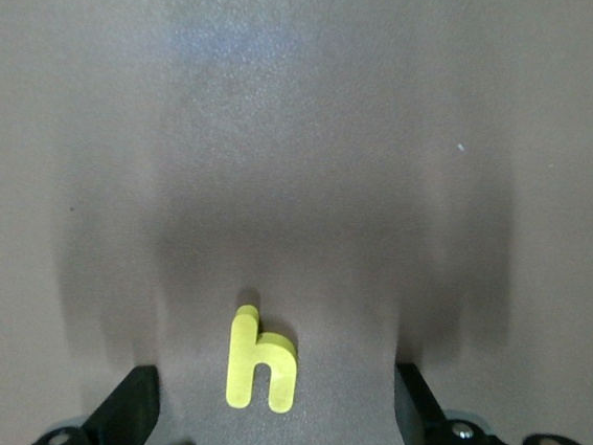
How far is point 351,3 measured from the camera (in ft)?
0.41

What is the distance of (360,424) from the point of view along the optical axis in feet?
0.48

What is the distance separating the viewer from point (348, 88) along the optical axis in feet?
0.42

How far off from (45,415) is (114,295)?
5.4 centimetres

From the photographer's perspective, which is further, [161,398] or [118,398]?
[161,398]

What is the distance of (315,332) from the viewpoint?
141mm

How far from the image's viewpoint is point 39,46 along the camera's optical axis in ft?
0.42

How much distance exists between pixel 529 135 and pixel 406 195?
44 millimetres

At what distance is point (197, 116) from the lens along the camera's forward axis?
0.13m

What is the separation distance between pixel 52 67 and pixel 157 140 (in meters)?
0.04

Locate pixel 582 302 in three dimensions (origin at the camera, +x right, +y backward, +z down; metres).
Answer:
(0.100, -0.138, 0.028)

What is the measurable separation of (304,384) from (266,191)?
70 millimetres

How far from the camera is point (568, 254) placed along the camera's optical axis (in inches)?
5.33

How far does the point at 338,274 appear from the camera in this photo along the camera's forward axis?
13.8 centimetres

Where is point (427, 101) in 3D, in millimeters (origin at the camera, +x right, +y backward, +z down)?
(42, -129, -39)

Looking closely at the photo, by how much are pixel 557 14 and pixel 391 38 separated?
0.05 meters

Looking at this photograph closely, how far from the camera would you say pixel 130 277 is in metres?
0.14

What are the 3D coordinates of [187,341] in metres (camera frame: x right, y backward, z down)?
(-0.038, -0.142, 0.042)

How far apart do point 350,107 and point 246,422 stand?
11.7cm
